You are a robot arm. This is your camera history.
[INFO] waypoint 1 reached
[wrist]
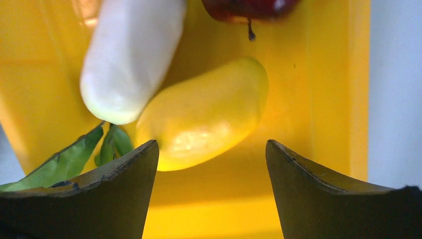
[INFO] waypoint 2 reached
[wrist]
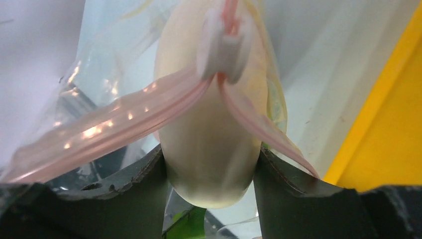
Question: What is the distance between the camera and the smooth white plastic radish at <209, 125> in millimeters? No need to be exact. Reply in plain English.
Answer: The distance from the camera to the smooth white plastic radish at <209, 125> is 96 millimetres.

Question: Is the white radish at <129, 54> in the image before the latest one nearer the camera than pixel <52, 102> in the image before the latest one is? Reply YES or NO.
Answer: YES

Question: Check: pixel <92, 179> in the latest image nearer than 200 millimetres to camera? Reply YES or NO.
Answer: NO

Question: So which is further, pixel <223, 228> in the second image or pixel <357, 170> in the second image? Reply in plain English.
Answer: Depth comparison of pixel <223, 228> in the second image and pixel <357, 170> in the second image: the farther is pixel <223, 228> in the second image.

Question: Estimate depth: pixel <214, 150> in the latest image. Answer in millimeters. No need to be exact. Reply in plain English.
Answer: Seen from the camera, pixel <214, 150> in the latest image lies at a depth of 102 millimetres.

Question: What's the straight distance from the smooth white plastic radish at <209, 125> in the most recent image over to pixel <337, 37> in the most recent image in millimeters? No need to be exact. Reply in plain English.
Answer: Straight-line distance, the smooth white plastic radish at <209, 125> in the most recent image to pixel <337, 37> in the most recent image: 221 millimetres.

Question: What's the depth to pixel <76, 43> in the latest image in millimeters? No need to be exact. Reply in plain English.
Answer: Pixel <76, 43> in the latest image lies at roughly 548 millimetres from the camera.

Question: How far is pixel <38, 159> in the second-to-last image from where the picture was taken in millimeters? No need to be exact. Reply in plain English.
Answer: The distance from the camera to pixel <38, 159> in the second-to-last image is 163 millimetres.

